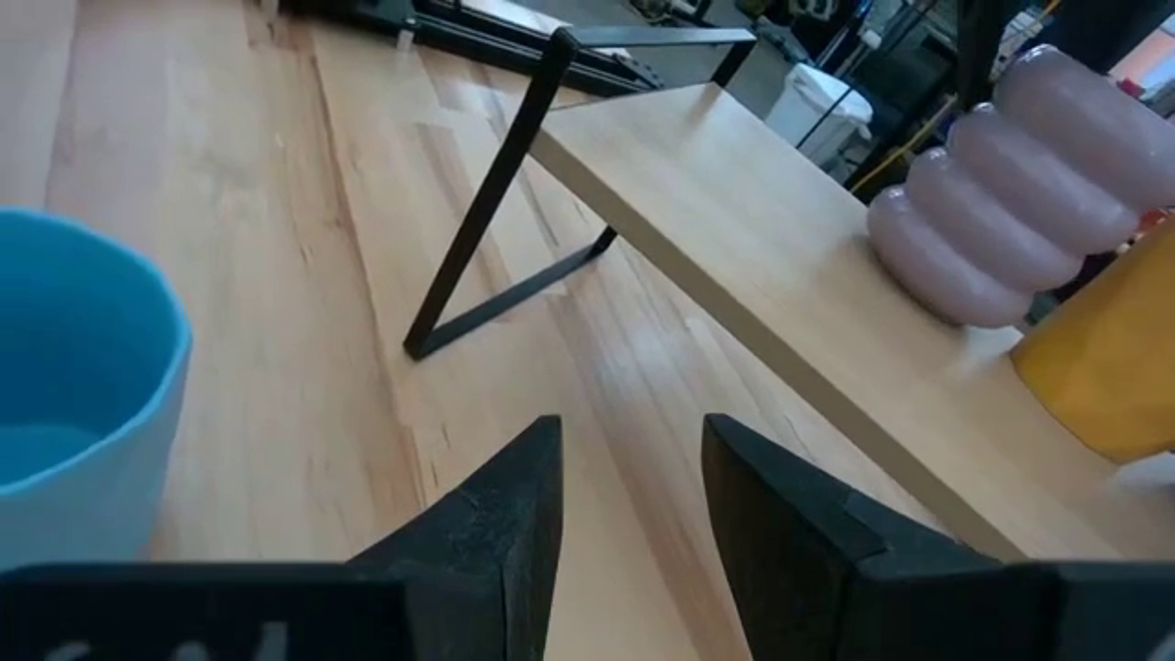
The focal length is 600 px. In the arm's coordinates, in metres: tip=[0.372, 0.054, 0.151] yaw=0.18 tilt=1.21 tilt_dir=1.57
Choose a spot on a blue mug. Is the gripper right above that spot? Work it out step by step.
Blue mug: pixel (76, 368)
Spot straight below the gripper: below the image
Offset right in the image ≈ -0.138 m
Offset up in the image ≈ 0.067 m
Image right, in the arm's axes = (cos(yaw), sin(yaw)) = (cos(0.18), sin(0.18)) = (0.984, 0.179)
Image up, in the arm's axes = (-sin(yaw), cos(yaw)) = (-0.179, 0.984)
Move = offset right × image right + offset up × image up = -0.138 × (0.984, 0.179) + 0.067 × (-0.179, 0.984) = (-0.148, 0.041) m
New position = tip + move = (0.372, 0.054) + (-0.148, 0.041) = (0.224, 0.095) m
Length of the move = √((-0.148)² + 0.041²) = 0.154 m
Lined up (within 0.02 m)? 0.154 ≥ 0.02, so no
